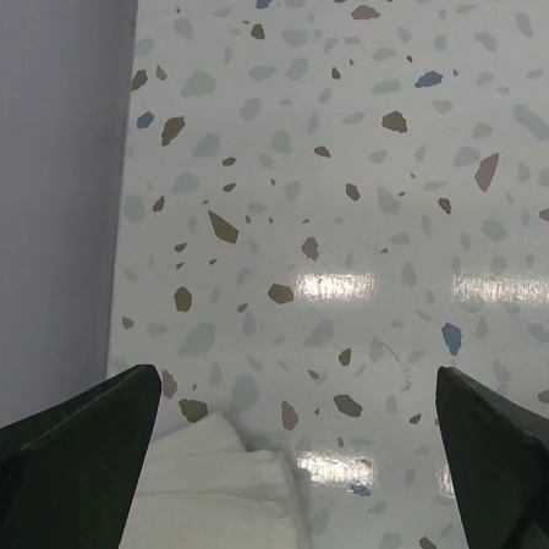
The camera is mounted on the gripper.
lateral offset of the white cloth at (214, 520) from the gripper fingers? 6.2 cm left
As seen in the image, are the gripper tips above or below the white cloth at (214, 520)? above
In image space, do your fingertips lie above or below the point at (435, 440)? above
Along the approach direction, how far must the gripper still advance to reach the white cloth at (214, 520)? 1.8 cm
